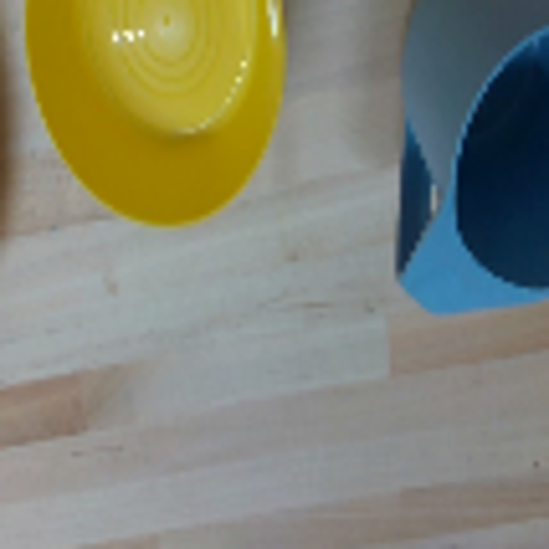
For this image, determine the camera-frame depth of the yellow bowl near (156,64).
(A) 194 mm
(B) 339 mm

(B) 339 mm

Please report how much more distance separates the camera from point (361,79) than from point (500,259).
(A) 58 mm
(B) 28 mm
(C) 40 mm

(A) 58 mm

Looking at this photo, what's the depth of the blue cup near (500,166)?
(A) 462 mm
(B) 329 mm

(B) 329 mm

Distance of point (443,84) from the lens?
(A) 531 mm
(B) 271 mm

(B) 271 mm

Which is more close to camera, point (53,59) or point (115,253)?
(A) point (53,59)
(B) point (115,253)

(A) point (53,59)

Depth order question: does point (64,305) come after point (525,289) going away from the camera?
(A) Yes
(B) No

(A) Yes

